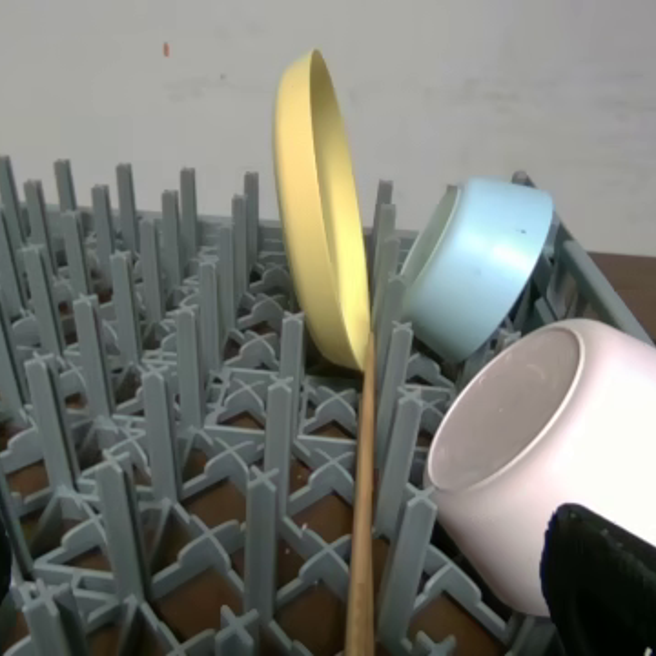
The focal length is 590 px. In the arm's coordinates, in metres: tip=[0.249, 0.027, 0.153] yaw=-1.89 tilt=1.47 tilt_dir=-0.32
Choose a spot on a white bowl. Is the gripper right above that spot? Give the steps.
White bowl: at (589, 421)
Spot straight below the gripper: below the picture
Offset right in the picture ≈ 0.109 m
Offset up in the picture ≈ 0.088 m
Picture right, in the arm's axes = (cos(yaw), sin(yaw)) = (cos(-1.89), sin(-1.89)) = (-0.314, -0.949)
Picture up, in the arm's axes = (-sin(yaw), cos(yaw)) = (0.949, -0.314)
Move = offset right * picture right + offset up * picture up = 0.109 * (-0.314, -0.949) + 0.088 * (0.949, -0.314) = (0.049, -0.131) m
Target = tip + move = (0.249, 0.027) + (0.049, -0.131) = (0.298, -0.104) m
Distance to move = sqrt(0.049^2 + (-0.131)^2) = 0.140 m
Lined up (within 0.02 m)? 0.140 >= 0.02, so no
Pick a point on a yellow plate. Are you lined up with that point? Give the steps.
Yellow plate: at (310, 146)
Spot straight below the gripper: below the picture
Offset right in the picture ≈ 0.020 m
Offset up in the picture ≈ 0.214 m
Picture right, in the arm's axes = (cos(yaw), sin(yaw)) = (cos(-1.89), sin(-1.89)) = (-0.314, -0.949)
Picture up, in the arm's axes = (-sin(yaw), cos(yaw)) = (0.949, -0.314)
Move = offset right * picture right + offset up * picture up = 0.020 * (-0.314, -0.949) + 0.214 * (0.949, -0.314) = (0.197, -0.086) m
Target = tip + move = (0.249, 0.027) + (0.197, -0.086) = (0.446, -0.059) m
Distance to move = sqrt(0.197^2 + (-0.086)^2) = 0.215 m
Lined up (within 0.02 m)? 0.215 >= 0.02, so no
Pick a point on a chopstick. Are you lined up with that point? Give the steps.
Chopstick: at (363, 534)
Spot straight below the gripper: below the picture
Offset right in the picture ≈ 0.045 m
Offset up in the picture ≈ 0.106 m
Picture right, in the arm's axes = (cos(yaw), sin(yaw)) = (cos(-1.89), sin(-1.89)) = (-0.314, -0.949)
Picture up, in the arm's axes = (-sin(yaw), cos(yaw)) = (0.949, -0.314)
Move = offset right * picture right + offset up * picture up = 0.045 * (-0.314, -0.949) + 0.106 * (0.949, -0.314) = (0.086, -0.076) m
Target = tip + move = (0.249, 0.027) + (0.086, -0.076) = (0.335, -0.049) m
Distance to move = sqrt(0.086^2 + (-0.076)^2) = 0.115 m
Lined up (within 0.02 m)? 0.115 >= 0.02, so no
